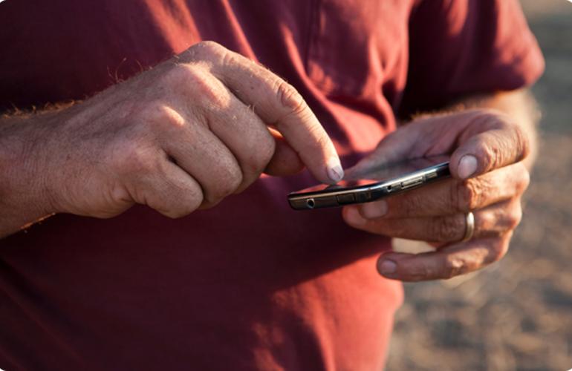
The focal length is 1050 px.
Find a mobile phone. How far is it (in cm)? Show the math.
Location: (373, 184)
Opposite edges: (290, 205), (447, 165)
Span in pixels = sqrt((447 - 290)**2 + (205 - 165)**2) = 162 px
Physical span ~ 10.5 cm
Distance = focal length * physical span / span in pixels = 1050 * 10.5 / 162 = 68.1 cm
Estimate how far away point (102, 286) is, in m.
0.699
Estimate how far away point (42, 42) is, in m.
0.664
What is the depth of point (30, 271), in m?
0.694
